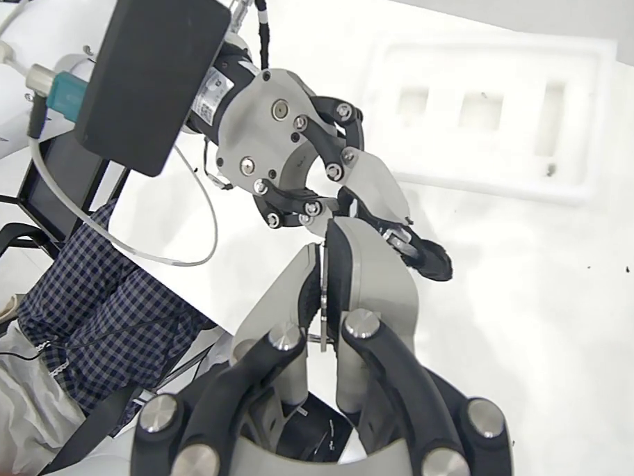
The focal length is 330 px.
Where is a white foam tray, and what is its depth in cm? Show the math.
Position in the image: (509, 114)
Opposite edges: (364, 93), (605, 124)
Size in pixels = √((605 - 364)² + (124 - 93)²) = 243 px
Physical size ≈ 31.1 cm
Depth = focal length × physical size / size in pixels = 330 × 31.1 / 243 = 42.2 cm
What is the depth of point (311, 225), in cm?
20.8
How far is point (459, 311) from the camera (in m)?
0.452
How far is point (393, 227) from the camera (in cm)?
18.4
